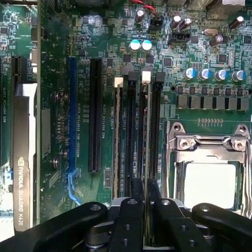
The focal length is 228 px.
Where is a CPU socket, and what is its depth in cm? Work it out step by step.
Location: (209, 172)
Edges: (174, 169), (251, 171)
Size in pixels = sqrt((251 - 174)^2 + (171 - 169)^2) = 77 px
True size ≈ 6.7 cm
Distance = focal length * true size / size in pixels = 228 * 6.7 / 77 = 19.8 cm
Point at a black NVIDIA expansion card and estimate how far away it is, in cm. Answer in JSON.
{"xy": [23, 149], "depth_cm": 11.7}
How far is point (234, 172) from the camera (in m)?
0.187
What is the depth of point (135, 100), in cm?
18.4
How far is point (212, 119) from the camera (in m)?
0.190
